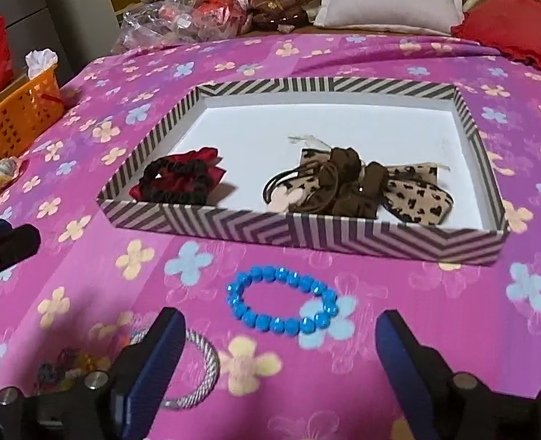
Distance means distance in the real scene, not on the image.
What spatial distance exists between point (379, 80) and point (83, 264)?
36.0cm

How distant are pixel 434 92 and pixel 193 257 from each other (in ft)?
1.009

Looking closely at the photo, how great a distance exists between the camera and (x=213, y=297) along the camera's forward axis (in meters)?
0.220

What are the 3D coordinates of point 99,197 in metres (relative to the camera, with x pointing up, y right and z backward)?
(0.021, -0.154, -0.270)

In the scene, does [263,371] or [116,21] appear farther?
[116,21]

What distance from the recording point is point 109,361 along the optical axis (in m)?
0.194

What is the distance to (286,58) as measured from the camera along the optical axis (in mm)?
526

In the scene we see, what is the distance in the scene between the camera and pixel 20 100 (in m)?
0.489

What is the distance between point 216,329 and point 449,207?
185 mm

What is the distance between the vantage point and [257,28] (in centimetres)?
86.2

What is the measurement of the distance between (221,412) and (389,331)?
114 mm

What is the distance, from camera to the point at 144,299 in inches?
8.96

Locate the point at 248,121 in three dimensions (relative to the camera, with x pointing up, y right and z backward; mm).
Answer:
(116, -26, -377)

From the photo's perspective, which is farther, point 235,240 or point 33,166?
point 33,166

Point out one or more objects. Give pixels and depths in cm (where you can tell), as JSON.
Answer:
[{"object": "blue bead bracelet", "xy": [284, 301]}, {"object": "striped tray", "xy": [303, 233], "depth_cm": 21.9}, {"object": "silver bangle", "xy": [201, 368]}]

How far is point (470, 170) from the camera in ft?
0.831

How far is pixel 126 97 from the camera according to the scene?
1.836ft

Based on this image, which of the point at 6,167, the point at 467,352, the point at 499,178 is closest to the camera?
the point at 467,352
